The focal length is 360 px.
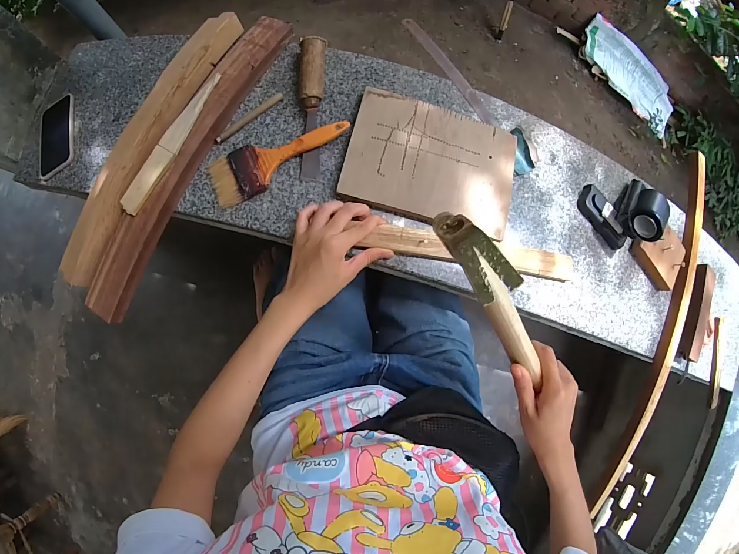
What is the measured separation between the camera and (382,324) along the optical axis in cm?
57.3

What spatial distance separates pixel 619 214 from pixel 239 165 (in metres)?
0.540

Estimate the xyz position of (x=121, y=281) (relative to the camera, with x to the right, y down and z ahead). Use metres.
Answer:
(-0.311, -0.002, 0.377)

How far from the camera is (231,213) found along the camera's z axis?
0.427 m

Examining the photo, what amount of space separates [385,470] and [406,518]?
0.200 ft

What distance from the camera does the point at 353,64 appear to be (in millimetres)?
457

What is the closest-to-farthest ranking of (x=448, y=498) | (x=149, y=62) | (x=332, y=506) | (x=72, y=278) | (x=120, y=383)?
(x=332, y=506) → (x=448, y=498) → (x=72, y=278) → (x=149, y=62) → (x=120, y=383)

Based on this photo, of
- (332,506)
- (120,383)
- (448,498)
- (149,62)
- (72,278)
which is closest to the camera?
(332,506)

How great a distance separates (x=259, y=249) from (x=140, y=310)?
1.441ft

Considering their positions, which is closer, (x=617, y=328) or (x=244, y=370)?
(x=244, y=370)

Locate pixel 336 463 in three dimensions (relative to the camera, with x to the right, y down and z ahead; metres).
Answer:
(-0.029, 0.171, 0.299)

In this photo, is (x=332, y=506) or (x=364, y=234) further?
(x=364, y=234)

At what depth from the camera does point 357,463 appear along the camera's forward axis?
0.297m

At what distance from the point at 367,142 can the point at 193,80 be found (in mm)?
270

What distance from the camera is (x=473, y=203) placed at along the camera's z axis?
0.437 metres

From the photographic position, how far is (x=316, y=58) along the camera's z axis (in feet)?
1.369

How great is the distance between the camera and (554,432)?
1.029 feet

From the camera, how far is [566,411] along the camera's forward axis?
0.314 metres

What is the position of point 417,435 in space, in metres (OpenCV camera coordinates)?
(0.054, 0.169, 0.357)

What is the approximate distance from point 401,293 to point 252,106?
35.3 centimetres

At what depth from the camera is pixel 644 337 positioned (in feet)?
1.555

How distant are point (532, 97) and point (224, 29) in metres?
1.704

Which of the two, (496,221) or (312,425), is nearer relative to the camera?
(312,425)
